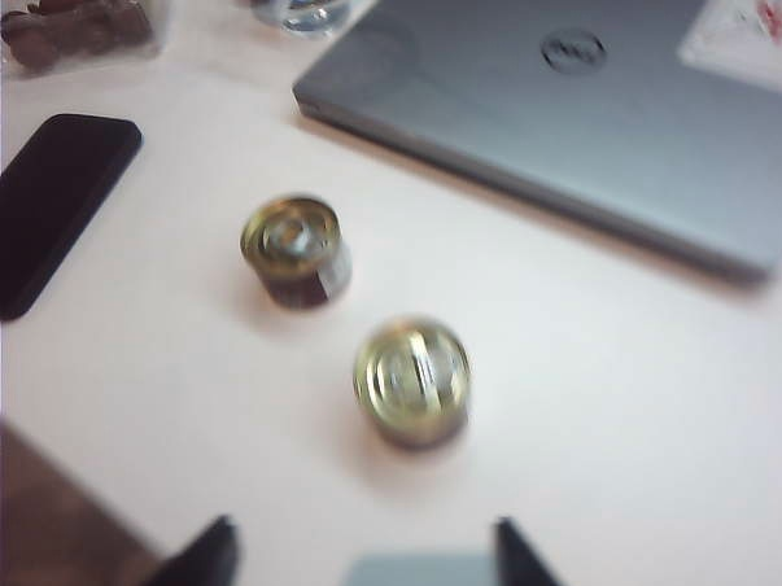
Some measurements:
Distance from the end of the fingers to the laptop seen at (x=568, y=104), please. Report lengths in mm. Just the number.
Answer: 345
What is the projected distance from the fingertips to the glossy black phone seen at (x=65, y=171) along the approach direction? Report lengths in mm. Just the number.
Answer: 336
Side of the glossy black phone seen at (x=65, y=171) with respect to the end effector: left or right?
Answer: left
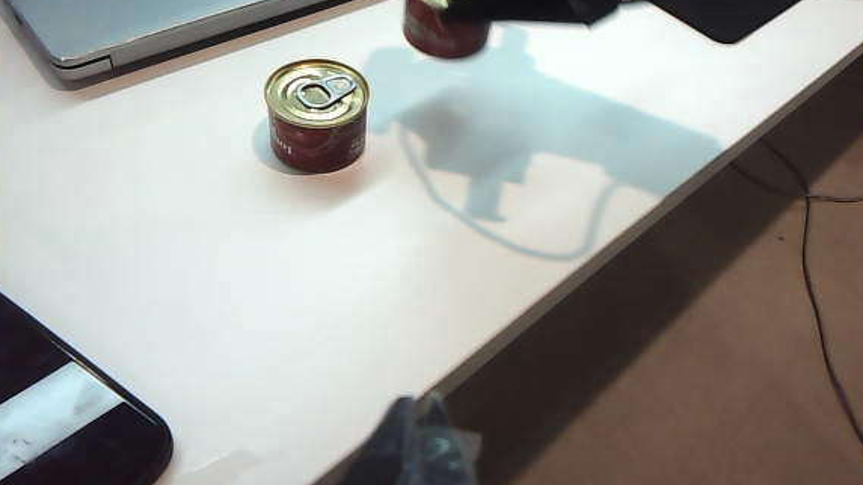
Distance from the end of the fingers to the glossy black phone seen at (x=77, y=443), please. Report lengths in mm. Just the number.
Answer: 221
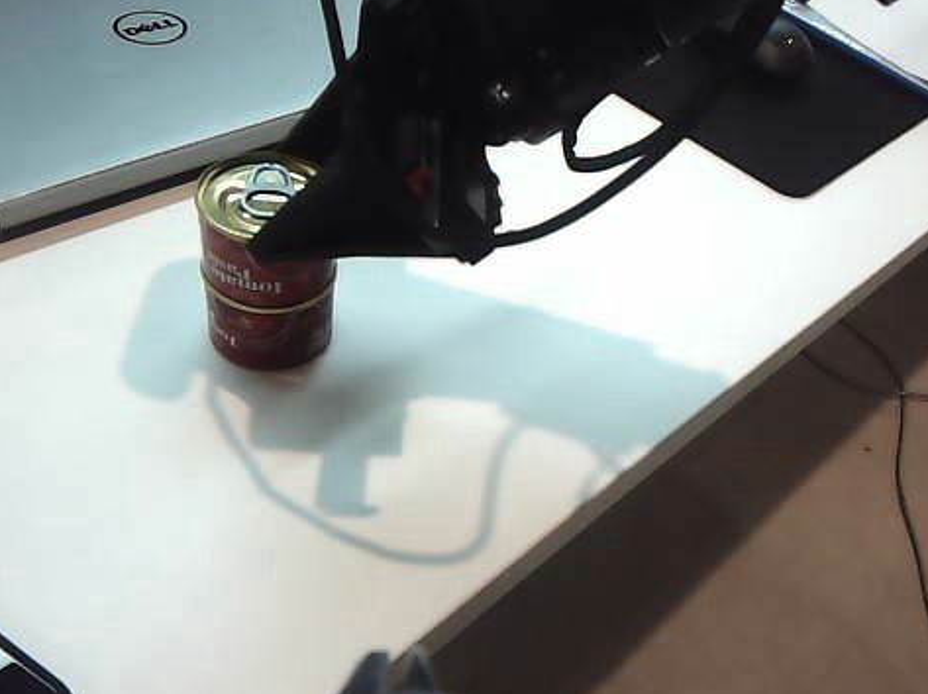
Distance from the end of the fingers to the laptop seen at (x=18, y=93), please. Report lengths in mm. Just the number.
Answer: 448
